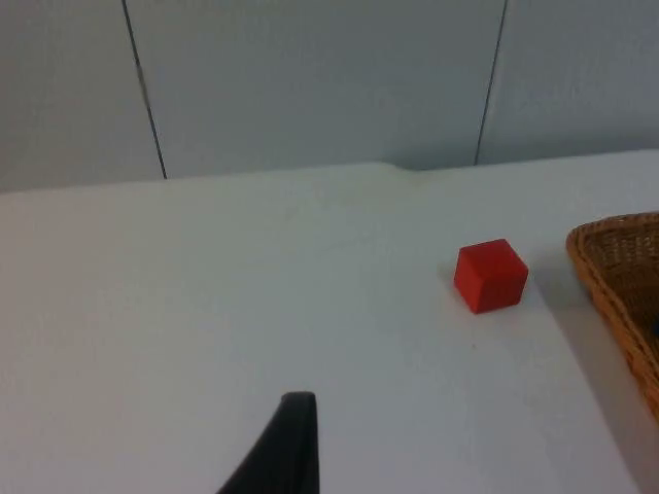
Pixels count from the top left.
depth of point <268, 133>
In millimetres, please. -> About 755 mm.
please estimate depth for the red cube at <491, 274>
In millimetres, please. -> About 588 mm.
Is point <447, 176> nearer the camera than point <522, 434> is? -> No.
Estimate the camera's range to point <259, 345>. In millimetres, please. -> About 585 mm.
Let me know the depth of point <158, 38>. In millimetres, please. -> About 656 mm.
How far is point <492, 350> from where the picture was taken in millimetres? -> About 584 mm.
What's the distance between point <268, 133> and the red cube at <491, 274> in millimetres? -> About 325 mm.
